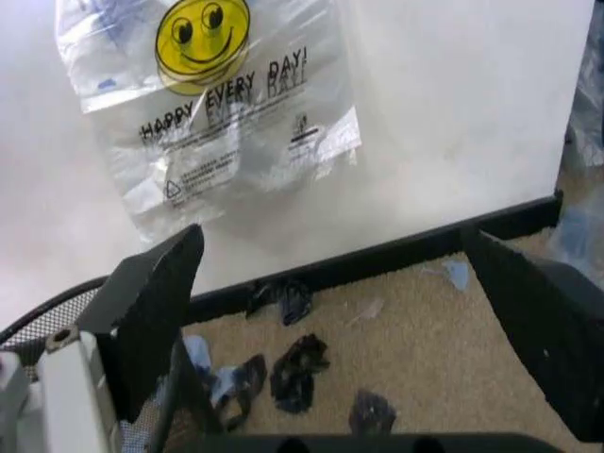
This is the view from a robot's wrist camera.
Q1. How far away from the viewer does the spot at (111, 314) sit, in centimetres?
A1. 7.2

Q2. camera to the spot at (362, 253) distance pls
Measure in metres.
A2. 0.549

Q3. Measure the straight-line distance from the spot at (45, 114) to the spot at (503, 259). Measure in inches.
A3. 21.5

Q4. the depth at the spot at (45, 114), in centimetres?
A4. 42.2

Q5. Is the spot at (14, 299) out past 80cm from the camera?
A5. No.

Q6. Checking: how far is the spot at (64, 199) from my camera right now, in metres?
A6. 0.482

